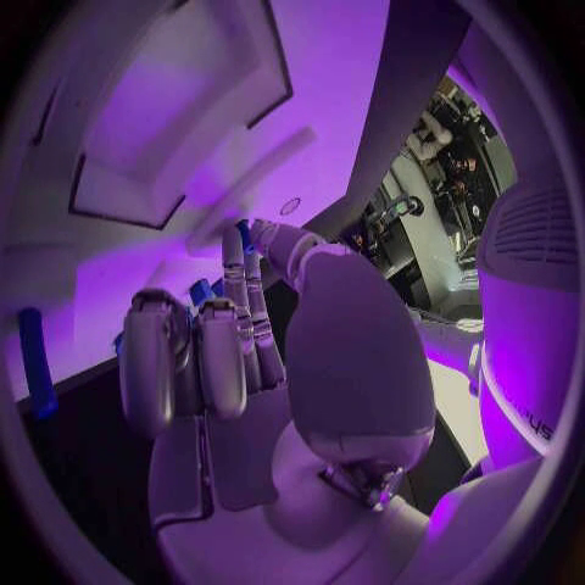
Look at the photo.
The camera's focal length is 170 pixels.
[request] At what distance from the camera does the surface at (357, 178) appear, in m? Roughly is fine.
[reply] about 0.20 m
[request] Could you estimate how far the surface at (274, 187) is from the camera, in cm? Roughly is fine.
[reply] about 11 cm
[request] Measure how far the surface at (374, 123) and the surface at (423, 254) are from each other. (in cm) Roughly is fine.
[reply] about 291 cm
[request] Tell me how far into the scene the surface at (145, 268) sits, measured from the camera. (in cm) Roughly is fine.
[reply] about 9 cm
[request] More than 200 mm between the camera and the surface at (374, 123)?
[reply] no
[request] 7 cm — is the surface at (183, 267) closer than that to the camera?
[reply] no
